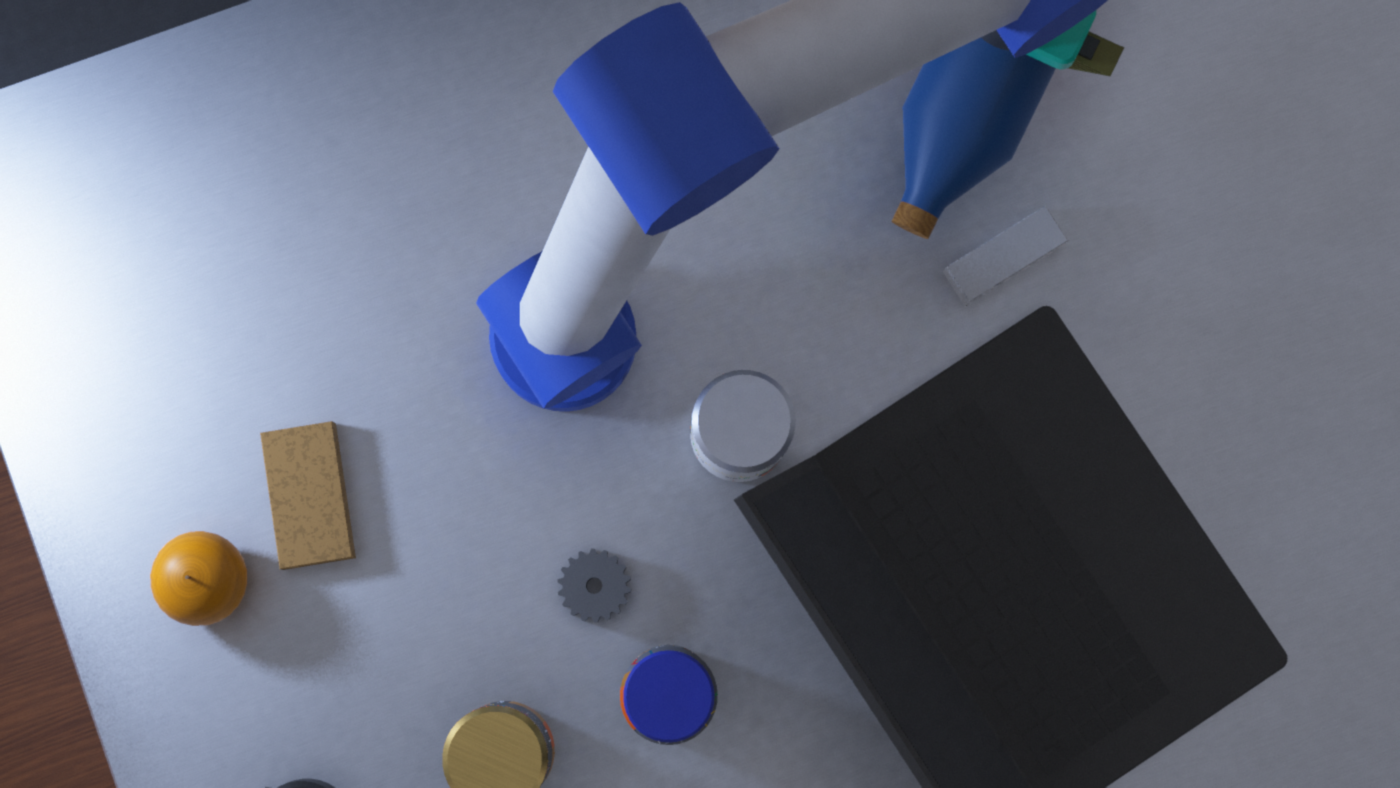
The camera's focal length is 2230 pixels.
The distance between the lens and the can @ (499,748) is 1.6 m.
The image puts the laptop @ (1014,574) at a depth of 1.7 m.
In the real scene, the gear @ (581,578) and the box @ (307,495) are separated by 0.2 m, point to point.
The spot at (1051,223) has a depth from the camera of 1.7 m.
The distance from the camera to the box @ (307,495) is 1.7 m.
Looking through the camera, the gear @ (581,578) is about 1.7 m away.
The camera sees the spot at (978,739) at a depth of 1.6 m.
